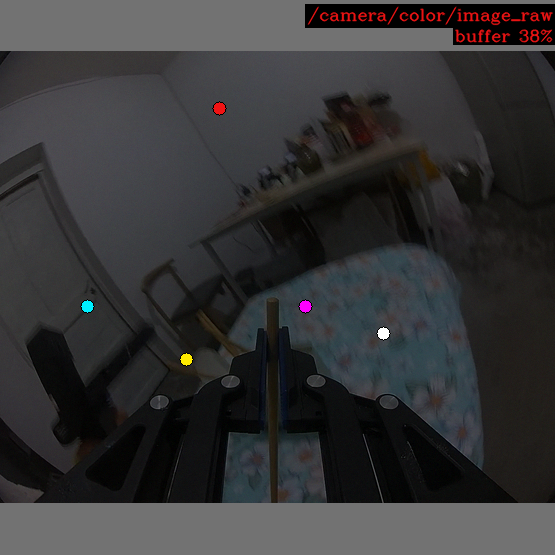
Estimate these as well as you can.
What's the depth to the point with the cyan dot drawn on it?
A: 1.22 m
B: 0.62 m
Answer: A: 1.22 m
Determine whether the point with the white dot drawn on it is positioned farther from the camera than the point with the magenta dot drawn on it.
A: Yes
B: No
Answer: B: No
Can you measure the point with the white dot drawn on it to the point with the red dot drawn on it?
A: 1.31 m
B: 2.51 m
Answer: B: 2.51 m
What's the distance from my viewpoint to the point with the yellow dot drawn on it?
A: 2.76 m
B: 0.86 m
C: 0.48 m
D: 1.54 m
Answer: D: 1.54 m
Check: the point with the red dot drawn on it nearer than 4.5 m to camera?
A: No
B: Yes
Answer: B: Yes
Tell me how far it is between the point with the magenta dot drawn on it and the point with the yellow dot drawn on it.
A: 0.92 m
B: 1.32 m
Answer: B: 1.32 m
